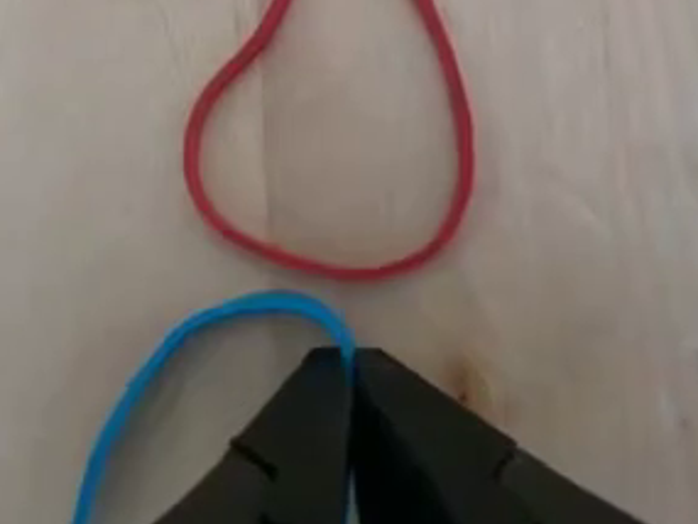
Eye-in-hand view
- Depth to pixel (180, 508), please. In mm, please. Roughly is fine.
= 63
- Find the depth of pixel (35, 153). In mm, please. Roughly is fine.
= 94
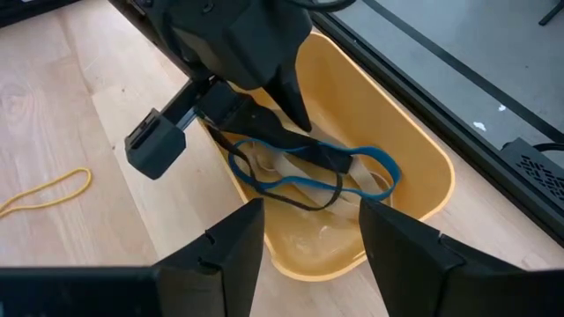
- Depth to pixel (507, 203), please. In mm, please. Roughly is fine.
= 264
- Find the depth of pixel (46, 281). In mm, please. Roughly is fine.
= 35
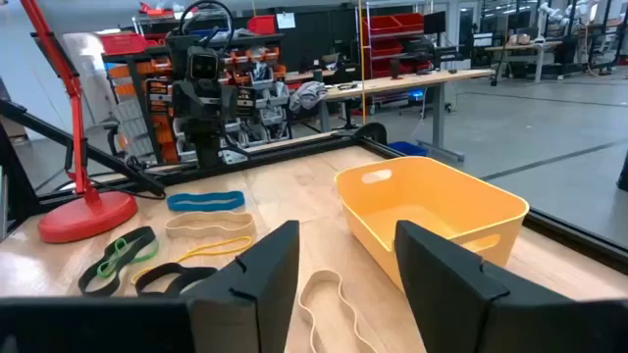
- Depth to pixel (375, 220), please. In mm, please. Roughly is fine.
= 450
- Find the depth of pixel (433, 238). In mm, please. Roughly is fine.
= 89
